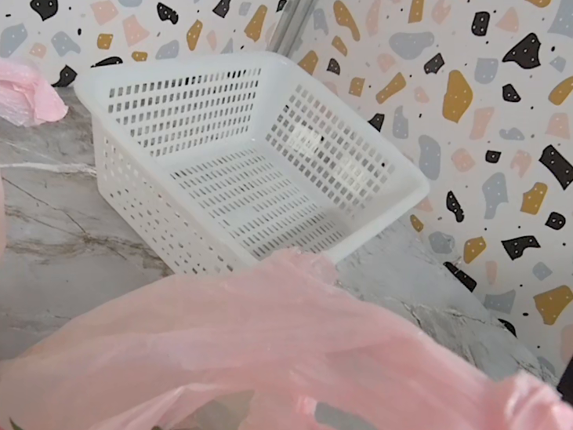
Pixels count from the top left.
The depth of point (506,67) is 73.4 centimetres.
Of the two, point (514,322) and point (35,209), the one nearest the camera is point (35,209).
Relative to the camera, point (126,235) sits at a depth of 49.9 centimetres.
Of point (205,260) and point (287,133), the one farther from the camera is point (287,133).
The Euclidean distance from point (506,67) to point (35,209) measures 59.8 centimetres.
